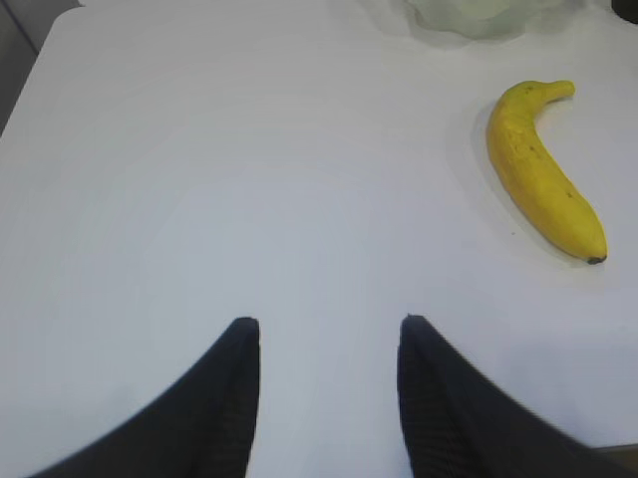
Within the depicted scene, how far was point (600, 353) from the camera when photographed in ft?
1.080

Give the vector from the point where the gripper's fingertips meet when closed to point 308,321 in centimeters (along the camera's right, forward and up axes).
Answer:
(-1.1, 23.9, -4.1)

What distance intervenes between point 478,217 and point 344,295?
0.129 metres

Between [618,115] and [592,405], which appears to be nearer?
[592,405]

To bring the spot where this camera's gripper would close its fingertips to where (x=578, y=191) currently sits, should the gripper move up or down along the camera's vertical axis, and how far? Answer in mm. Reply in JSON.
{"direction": "up", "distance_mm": 55}

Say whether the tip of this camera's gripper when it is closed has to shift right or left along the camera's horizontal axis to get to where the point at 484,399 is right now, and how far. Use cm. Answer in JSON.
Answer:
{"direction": "right", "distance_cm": 2.5}

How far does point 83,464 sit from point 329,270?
0.322 meters

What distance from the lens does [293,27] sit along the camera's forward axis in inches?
22.91

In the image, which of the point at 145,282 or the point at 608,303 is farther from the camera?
the point at 145,282

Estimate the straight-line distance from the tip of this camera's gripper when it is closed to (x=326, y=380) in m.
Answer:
0.226

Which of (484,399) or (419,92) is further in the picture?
(419,92)

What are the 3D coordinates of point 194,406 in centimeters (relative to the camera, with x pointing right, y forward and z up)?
(-2.0, 7.9, -2.9)

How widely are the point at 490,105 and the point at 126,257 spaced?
1.185 ft

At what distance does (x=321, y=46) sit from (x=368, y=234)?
263mm

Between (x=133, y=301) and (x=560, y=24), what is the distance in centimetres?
51.4

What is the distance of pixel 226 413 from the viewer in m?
0.086

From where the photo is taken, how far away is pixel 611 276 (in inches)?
14.20

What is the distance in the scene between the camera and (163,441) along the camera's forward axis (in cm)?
6.9

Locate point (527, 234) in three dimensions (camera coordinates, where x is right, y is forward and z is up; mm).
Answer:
(163, 388, -9)

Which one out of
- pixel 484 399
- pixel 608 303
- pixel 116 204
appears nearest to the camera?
pixel 484 399

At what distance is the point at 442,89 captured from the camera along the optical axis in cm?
49.6

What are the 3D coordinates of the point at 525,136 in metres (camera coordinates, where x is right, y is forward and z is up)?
(0.167, 0.400, 0.070)

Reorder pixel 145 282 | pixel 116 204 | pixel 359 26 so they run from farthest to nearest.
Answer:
pixel 359 26 → pixel 116 204 → pixel 145 282

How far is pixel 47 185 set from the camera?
1.520 feet

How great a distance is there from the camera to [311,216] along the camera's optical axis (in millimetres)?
416

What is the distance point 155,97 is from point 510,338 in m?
0.419

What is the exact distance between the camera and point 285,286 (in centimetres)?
37.8
